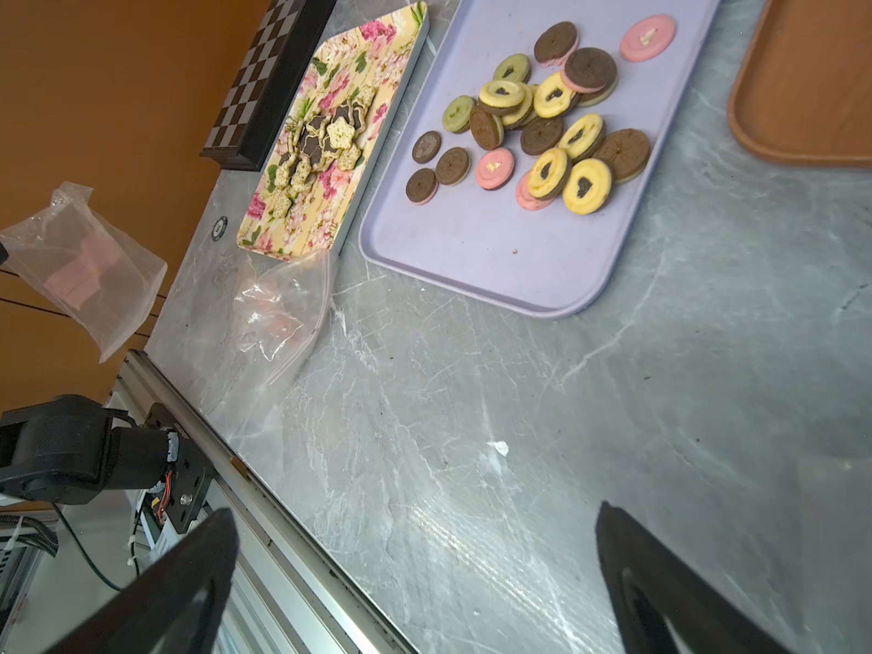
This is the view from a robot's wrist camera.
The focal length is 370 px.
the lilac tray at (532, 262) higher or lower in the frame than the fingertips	higher
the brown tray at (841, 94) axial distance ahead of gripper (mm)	141
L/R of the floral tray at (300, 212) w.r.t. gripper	left
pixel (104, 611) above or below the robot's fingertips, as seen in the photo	below
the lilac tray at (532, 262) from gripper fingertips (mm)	190
